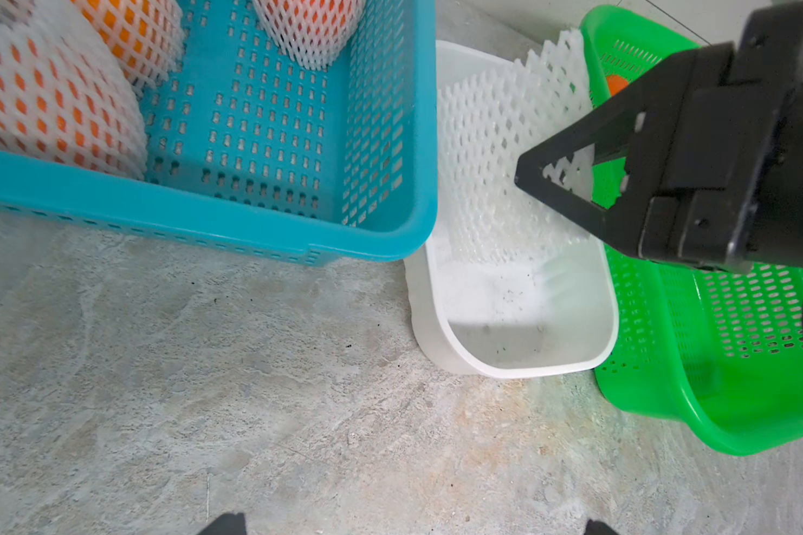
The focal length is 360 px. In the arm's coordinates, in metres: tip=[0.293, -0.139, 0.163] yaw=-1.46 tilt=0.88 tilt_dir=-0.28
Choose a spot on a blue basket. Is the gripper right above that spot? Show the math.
Blue basket: at (294, 157)
Going straight down, the gripper lands at: (318, 482)
Gap right in the picture ≈ -0.036 m
Gap up in the picture ≈ 0.211 m
Picture right, in the arm's axes = (cos(yaw), sin(yaw)) = (cos(-1.46), sin(-1.46)) = (0.111, -0.994)
Picture up, in the arm's axes = (-sin(yaw), cos(yaw)) = (0.994, 0.111)
Move = gap right × picture right + gap up × picture up = -0.036 × (0.111, -0.994) + 0.211 × (0.994, 0.111) = (0.206, 0.059) m
New position = tip + move = (0.293, -0.139) + (0.206, 0.059) = (0.499, -0.080) m
Distance to move = √(0.206² + 0.059²) = 0.214 m
Lined up (within 0.02 m)? 0.214 ≥ 0.02, so no
